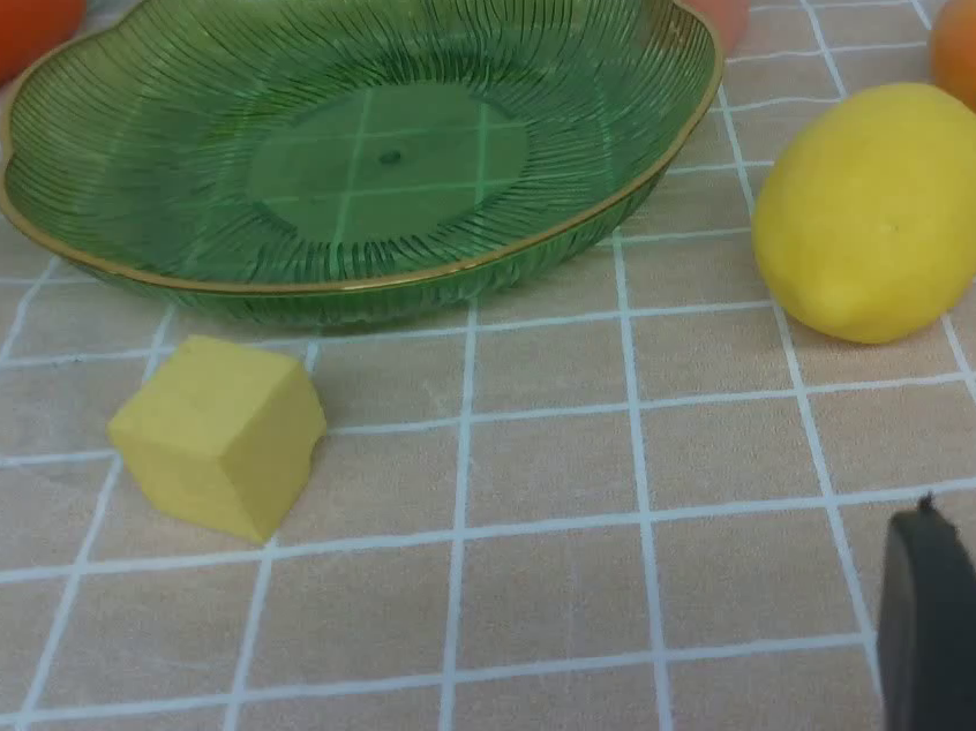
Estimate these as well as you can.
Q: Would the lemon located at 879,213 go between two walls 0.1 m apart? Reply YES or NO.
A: YES
